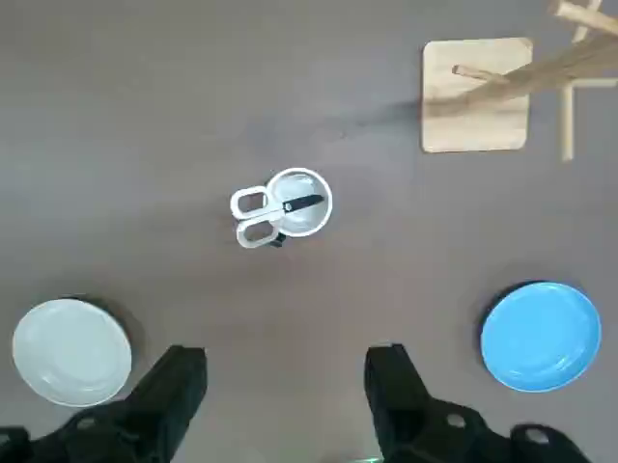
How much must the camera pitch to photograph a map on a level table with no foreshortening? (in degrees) 11
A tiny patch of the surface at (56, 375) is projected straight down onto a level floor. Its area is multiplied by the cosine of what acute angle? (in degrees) 8
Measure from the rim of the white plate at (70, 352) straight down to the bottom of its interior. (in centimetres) 1.4
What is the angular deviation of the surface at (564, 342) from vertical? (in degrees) 80
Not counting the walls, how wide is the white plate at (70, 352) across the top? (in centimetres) 18.7
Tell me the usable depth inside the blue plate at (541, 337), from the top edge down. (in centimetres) 1.9
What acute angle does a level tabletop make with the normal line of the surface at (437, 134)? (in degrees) 89
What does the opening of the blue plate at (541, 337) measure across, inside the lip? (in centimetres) 18.4
